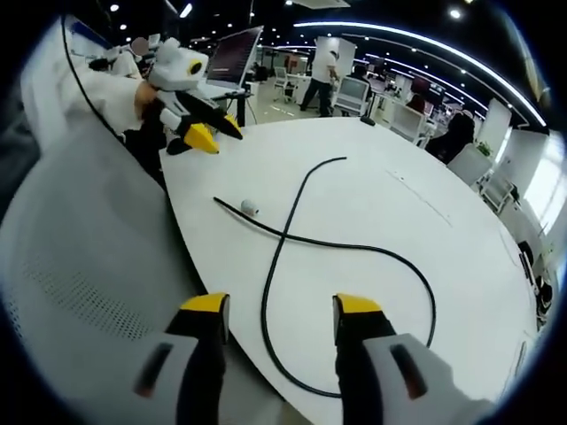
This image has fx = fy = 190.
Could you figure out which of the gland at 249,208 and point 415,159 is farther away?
point 415,159
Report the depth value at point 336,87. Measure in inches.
approx. 110.6 inches
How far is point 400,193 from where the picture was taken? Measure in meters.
approx. 0.440 meters
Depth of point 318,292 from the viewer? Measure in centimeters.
approx. 23.8 centimeters
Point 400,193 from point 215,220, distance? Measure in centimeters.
approx. 46.3 centimeters
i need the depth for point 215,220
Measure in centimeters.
approx. 30.8 centimeters
